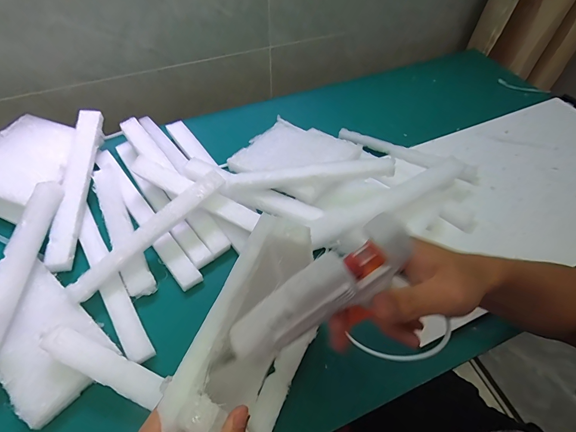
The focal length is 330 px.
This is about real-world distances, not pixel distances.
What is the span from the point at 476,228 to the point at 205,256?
40.9 cm

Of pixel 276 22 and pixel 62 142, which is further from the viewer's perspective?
pixel 276 22

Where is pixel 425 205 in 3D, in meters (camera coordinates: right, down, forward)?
(0.209, -0.016, 0.507)

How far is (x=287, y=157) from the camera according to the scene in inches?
21.21

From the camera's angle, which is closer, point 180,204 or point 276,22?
point 180,204

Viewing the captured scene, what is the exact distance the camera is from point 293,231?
0.286 m

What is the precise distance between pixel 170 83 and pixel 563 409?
1465mm

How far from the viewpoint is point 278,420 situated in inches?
13.93

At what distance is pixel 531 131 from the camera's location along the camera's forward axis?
0.642 m

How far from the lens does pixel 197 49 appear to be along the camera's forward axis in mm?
764

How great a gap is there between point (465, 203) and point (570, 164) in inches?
9.66

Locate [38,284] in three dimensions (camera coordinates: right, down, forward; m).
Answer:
(-0.327, 0.090, 0.429)

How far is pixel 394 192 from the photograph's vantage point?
490 millimetres

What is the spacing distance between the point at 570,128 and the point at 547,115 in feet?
0.151

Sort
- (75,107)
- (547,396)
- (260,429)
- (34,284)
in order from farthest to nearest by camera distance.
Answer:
(547,396), (75,107), (34,284), (260,429)

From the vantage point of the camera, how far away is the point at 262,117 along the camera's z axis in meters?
0.725

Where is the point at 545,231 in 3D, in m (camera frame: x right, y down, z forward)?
(0.393, 0.023, 0.512)

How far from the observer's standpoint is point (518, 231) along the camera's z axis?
0.507m

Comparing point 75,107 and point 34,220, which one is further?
point 75,107

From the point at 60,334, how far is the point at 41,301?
8.8 cm

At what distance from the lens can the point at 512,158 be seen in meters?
0.605

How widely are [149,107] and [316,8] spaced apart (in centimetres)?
46.2

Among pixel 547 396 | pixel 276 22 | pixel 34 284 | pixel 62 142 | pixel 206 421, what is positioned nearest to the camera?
pixel 206 421
